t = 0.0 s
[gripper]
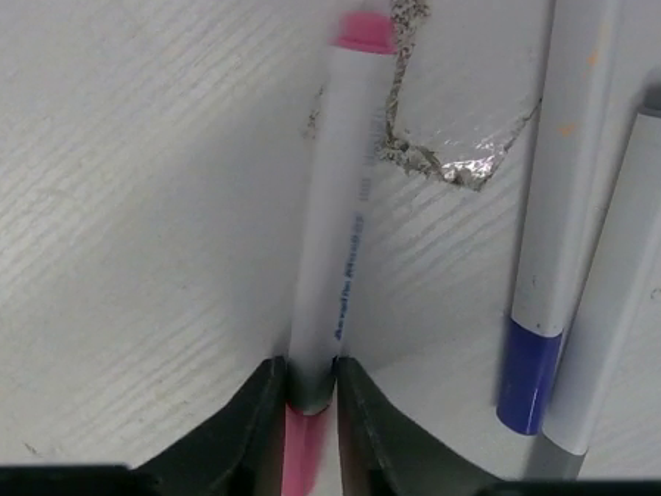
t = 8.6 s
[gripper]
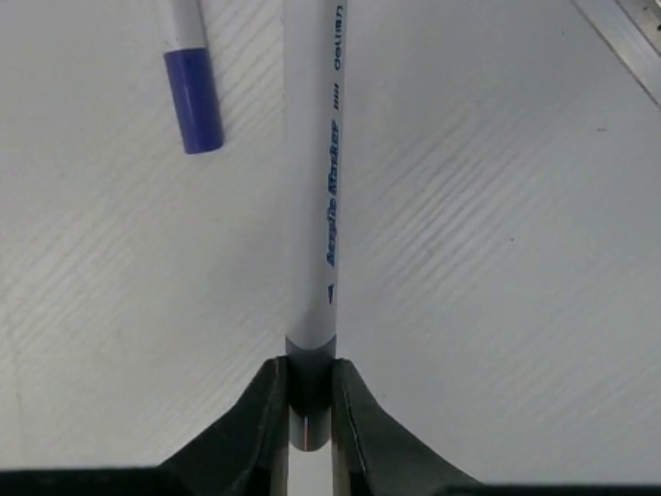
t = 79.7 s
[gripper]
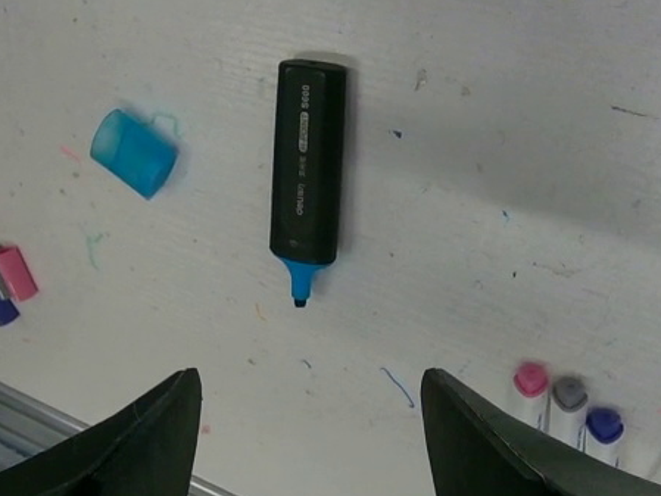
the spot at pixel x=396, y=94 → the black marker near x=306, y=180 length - 1.7 inches
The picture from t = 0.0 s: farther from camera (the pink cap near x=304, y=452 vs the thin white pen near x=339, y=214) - the pink cap
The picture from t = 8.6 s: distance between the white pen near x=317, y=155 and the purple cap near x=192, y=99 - 3.1 inches
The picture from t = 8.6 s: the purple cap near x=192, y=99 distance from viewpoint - 7.2 inches
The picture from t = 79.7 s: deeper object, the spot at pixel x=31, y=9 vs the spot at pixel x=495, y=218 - the spot at pixel x=31, y=9
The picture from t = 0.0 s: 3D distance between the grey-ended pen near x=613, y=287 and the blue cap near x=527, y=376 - 1.2 inches
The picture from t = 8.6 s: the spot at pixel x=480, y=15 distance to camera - 7.3 inches
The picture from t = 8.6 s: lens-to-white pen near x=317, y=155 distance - 4.8 inches
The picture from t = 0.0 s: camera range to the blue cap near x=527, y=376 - 5.7 inches
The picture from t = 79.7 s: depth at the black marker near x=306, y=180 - 8.3 inches
